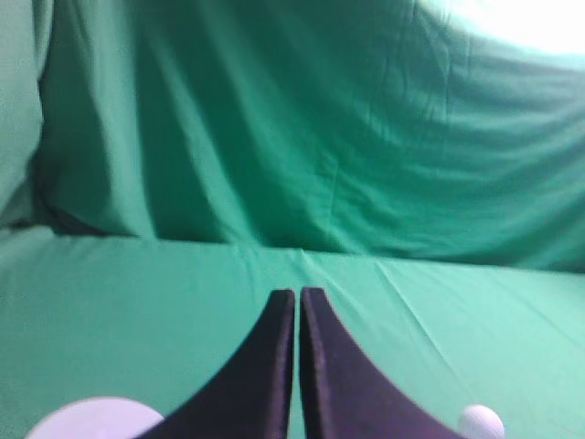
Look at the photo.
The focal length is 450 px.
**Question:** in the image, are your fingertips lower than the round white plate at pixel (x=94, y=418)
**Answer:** No.

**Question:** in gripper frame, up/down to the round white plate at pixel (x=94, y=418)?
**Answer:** Target offset 220 mm down.

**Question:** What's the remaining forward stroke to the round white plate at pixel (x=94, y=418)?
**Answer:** 177 mm along the approach axis.

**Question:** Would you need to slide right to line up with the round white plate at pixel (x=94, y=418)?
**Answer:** no

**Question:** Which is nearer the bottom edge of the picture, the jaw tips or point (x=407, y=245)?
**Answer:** The jaw tips are nearer the bottom of the picture than point (x=407, y=245).

